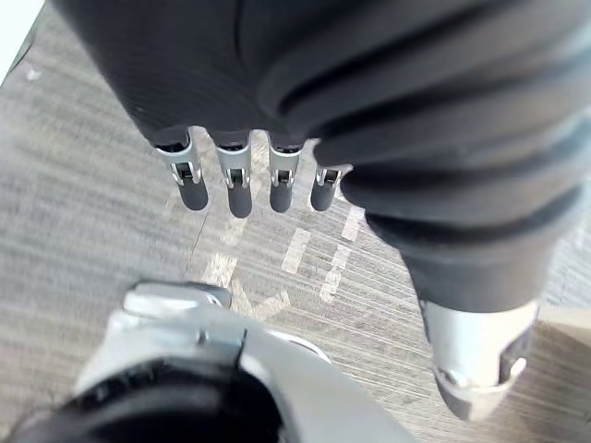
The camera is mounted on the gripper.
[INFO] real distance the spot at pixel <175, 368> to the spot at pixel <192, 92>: 15 centimeters.
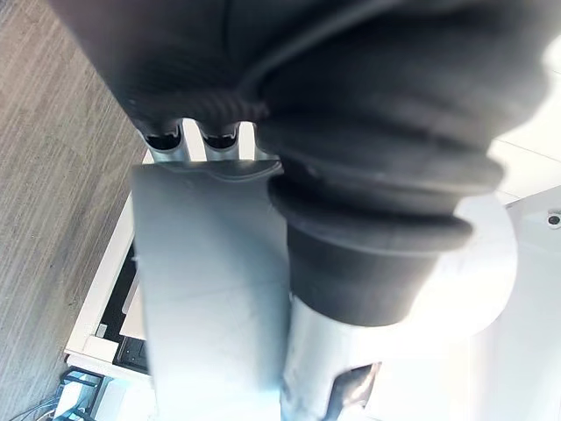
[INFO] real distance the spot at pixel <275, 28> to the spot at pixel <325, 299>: 7 centimeters.
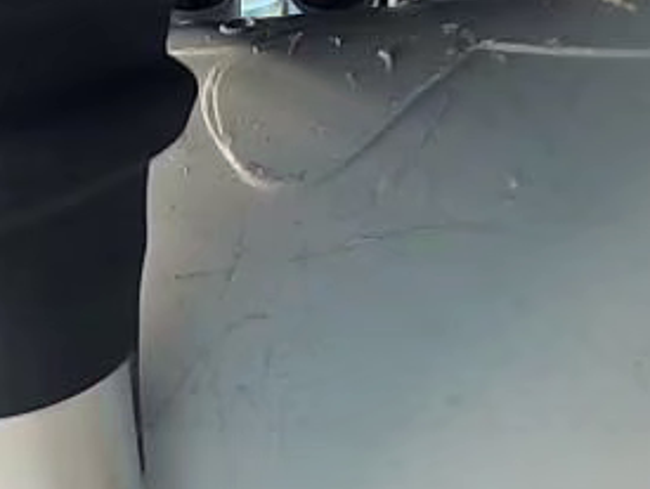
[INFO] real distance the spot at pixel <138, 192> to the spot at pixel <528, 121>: 5 centimeters.
